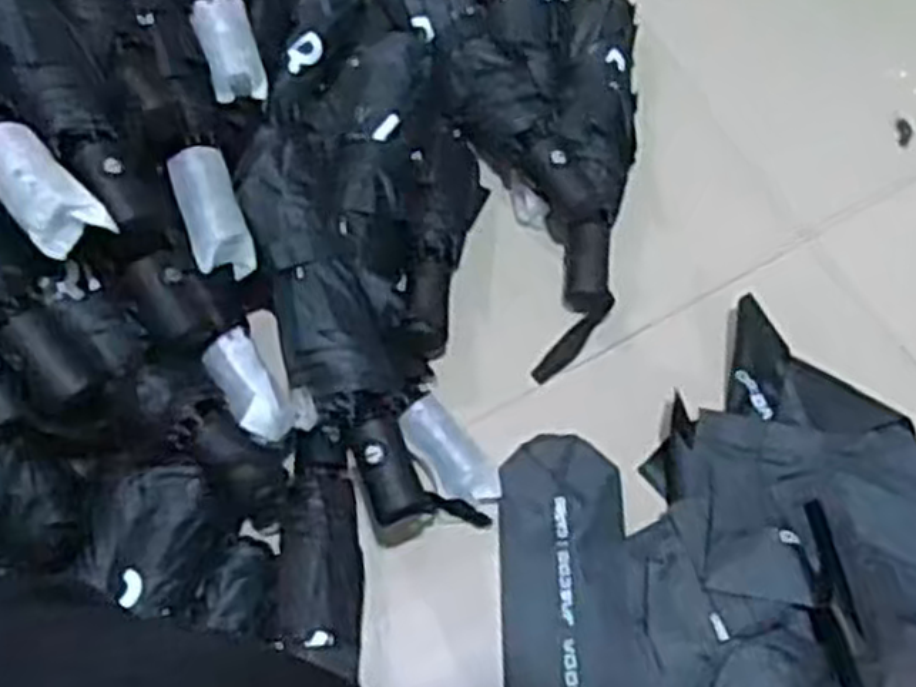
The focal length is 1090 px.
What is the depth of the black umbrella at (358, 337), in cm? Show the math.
Edge pixels: (258, 128), (478, 526)
Physical size ~ 29.0 cm
Apparent size = sqrt((478 - 258)**2 + (526 - 128)**2) = 455 px
Distance from the camera = focal length * physical size / apparent size = 1090 * 29.0 / 455 = 69.5 cm
